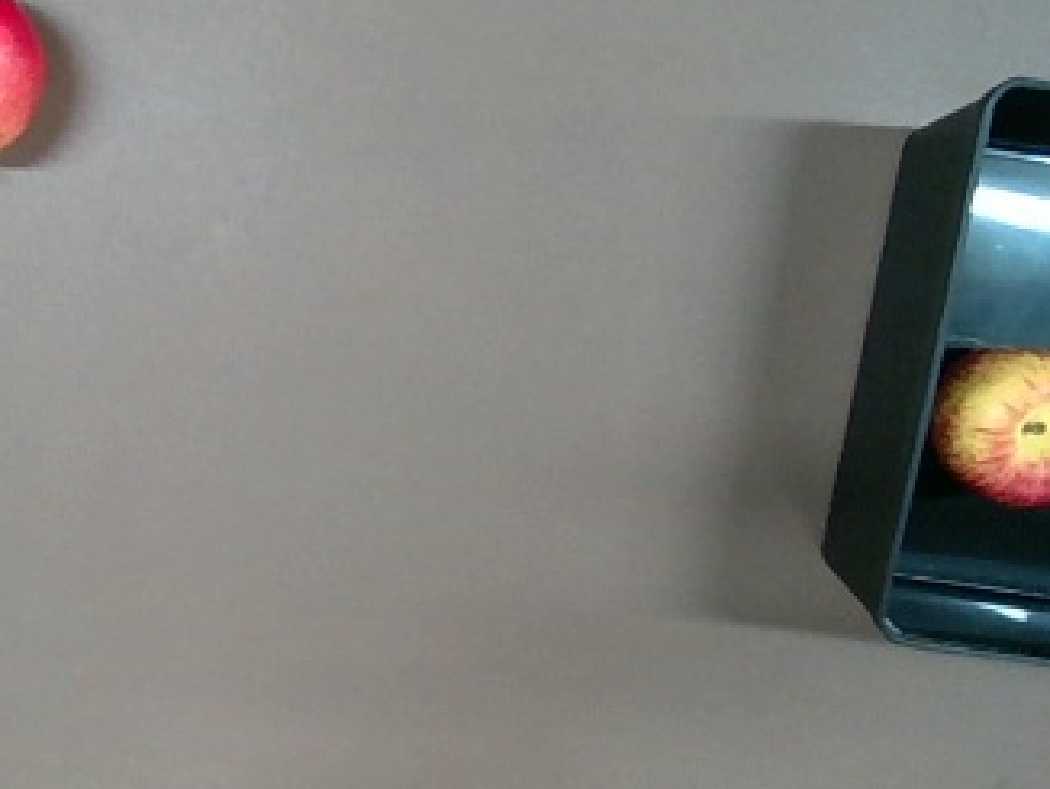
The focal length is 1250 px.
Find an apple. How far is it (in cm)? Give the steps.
Position in the image: (1025, 423)
Endpoints: (1021, 349), (1021, 507)
Apparent size = 507 − 349 = 158 px
Actual size ≈ 7.2 cm
Distance from the camera = focal length × actual size ÷ apparent size = 1250 × 7.2 ÷ 158 = 57.0 cm
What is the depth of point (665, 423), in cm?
62.9
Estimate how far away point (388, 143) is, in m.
0.611
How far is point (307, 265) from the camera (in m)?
0.621
